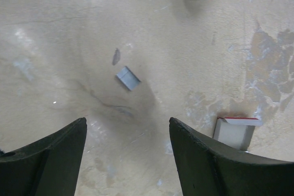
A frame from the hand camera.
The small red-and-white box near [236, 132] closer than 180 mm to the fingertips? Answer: Yes
